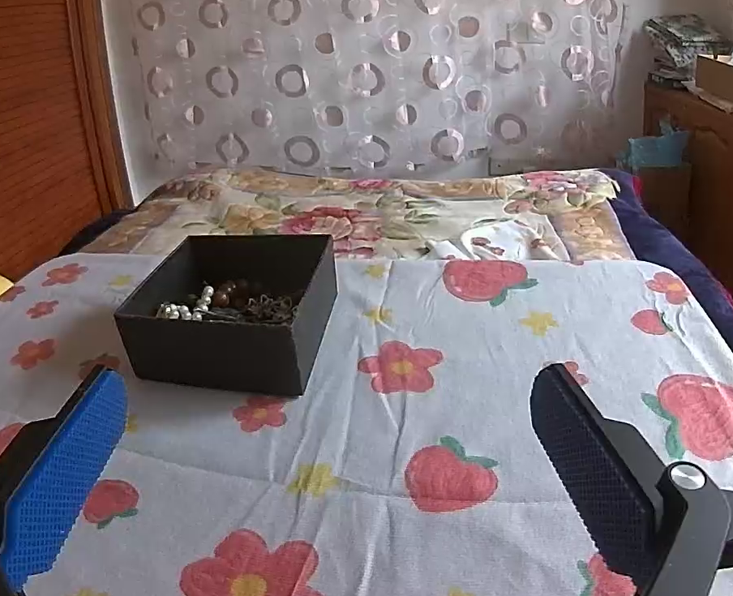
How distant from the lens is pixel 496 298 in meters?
0.400

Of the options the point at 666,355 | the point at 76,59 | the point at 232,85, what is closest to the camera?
the point at 666,355

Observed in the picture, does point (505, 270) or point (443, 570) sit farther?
point (505, 270)

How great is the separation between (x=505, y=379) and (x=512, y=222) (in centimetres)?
92.6

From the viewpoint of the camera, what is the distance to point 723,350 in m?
0.304

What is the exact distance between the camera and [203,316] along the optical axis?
35.7 cm

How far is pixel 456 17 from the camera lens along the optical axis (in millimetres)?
1797

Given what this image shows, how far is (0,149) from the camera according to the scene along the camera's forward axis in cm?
87.4

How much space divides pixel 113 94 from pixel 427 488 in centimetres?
244.0

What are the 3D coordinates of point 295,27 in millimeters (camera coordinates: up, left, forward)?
(1132, 288, 1865)

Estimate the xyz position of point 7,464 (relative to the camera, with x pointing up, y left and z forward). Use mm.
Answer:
(-31, 60, 66)

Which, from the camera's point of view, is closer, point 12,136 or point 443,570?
point 443,570

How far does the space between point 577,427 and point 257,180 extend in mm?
1479

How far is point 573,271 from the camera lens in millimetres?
424

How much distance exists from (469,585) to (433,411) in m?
0.119

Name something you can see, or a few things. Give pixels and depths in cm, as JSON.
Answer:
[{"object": "jewelry", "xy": [233, 304], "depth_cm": 38.4}]

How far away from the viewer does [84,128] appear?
1191 millimetres

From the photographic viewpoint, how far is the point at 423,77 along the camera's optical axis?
1946 millimetres
